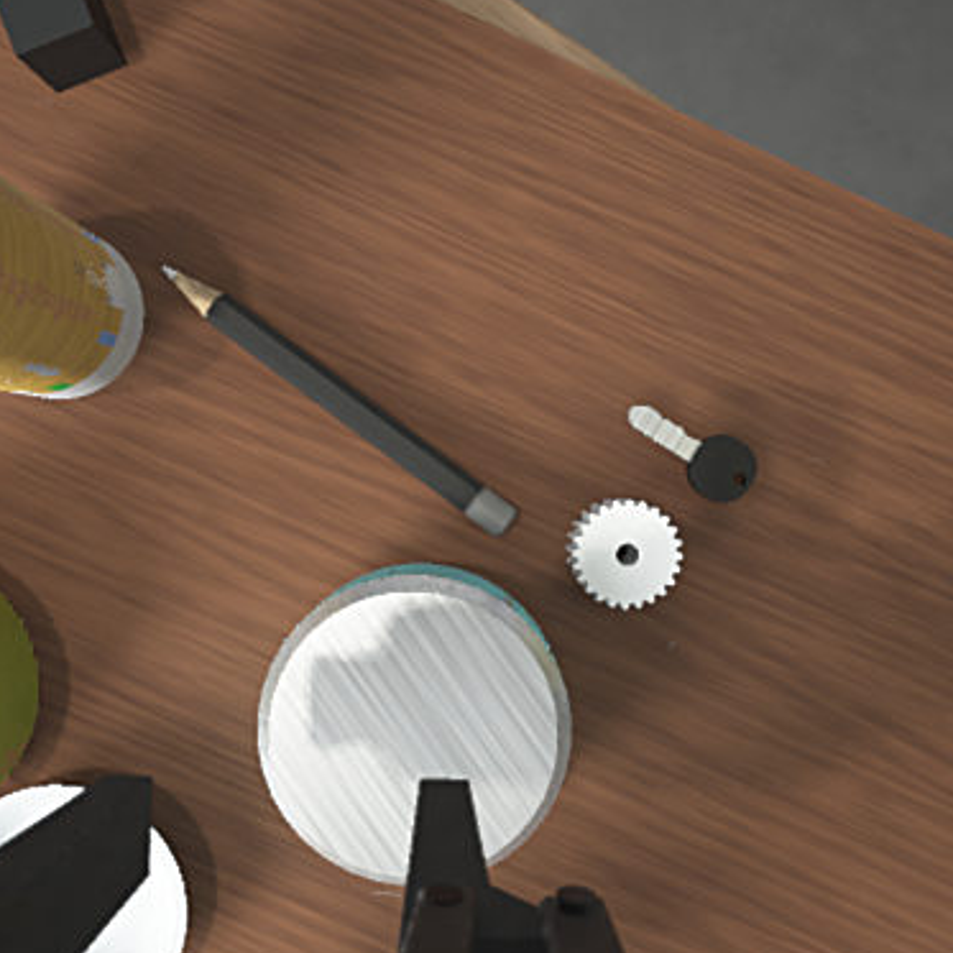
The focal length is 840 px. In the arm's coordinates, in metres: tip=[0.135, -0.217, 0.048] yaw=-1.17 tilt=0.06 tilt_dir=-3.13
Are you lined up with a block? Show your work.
Block: at (57, 19)
Spot straight below the gripper: (349, 706)
Offset right in the image ≈ -0.082 m
Offset up in the image ≈ 0.185 m
Image right, in the arm's axes = (cos(yaw), sin(yaw)) = (cos(-1.17), sin(-1.17)) = (0.390, -0.921)
Image up, in the arm's axes = (-sin(yaw), cos(yaw)) = (0.921, 0.390)
Move = offset right * image right + offset up * image up = -0.082 * (0.390, -0.921) + 0.185 * (0.921, 0.390) = (0.138, 0.148) m
New position = tip + move = (0.135, -0.217) + (0.138, 0.148) = (0.273, -0.069) m
Length of the move = sqrt(0.138^2 + 0.148^2) = 0.202 m
Lined up (within 0.02 m)? 0.202 >= 0.02, so no
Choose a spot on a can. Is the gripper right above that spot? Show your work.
Can: at (412, 714)
Spot straight below the gripper: (349, 706)
Offset right in the image ≈ 0.017 m
Offset up in the image ≈ -0.002 m
Image right, in the arm's axes = (cos(yaw), sin(yaw)) = (cos(-1.17), sin(-1.17)) = (0.390, -0.921)
Image up, in the arm's axes = (-sin(yaw), cos(yaw)) = (0.921, 0.390)
Move = offset right * image right + offset up * image up = 0.017 * (0.390, -0.921) + (-0.002) * (0.921, 0.390) = (0.005, -0.016) m
New position = tip + move = (0.135, -0.217) + (0.005, -0.016) = (0.140, -0.233) m
Length of the move = sqrt(0.005^2 + (-0.016)^2) = 0.017 m
Lined up (within 0.02 m)? 0.017 < 0.02, so yes
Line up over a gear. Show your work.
Gear: at (640, 560)
Spot straight below the gripper: (349, 706)
Offset right in the image ≈ 0.080 m
Offset up in the image ≈ 0.038 m
Image right, in the arm's axes = (cos(yaw), sin(yaw)) = (cos(-1.17), sin(-1.17)) = (0.390, -0.921)
Image up, in the arm's axes = (-sin(yaw), cos(yaw)) = (0.921, 0.390)
Move = offset right * image right + offset up * image up = 0.080 * (0.390, -0.921) + 0.038 * (0.921, 0.390) = (0.066, -0.059) m
New position = tip + move = (0.135, -0.217) + (0.066, -0.059) = (0.201, -0.276) m
Length of the move = sqrt(0.066^2 + (-0.059)^2) = 0.089 m
Lined up before moving (within 0.02 m)? 0.089 >= 0.02, so no
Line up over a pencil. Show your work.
Pencil: at (348, 404)
Spot straight below the gripper: (349, 706)
Offset right in the image ≈ -0.005 m
Offset up in the image ≈ 0.081 m
Image right, in the arm's axes = (cos(yaw), sin(yaw)) = (cos(-1.17), sin(-1.17)) = (0.390, -0.921)
Image up, in the arm's axes = (-sin(yaw), cos(yaw)) = (0.921, 0.390)
Move = offset right * image right + offset up * image up = -0.005 * (0.390, -0.921) + 0.081 * (0.921, 0.390) = (0.073, 0.036) m
New position = tip + move = (0.135, -0.217) + (0.073, 0.036) = (0.208, -0.181) m
Length of the move = sqrt(0.073^2 + 0.036^2) = 0.081 m
Lined up before moving (within 0.02 m)? 0.081 >= 0.02, so no
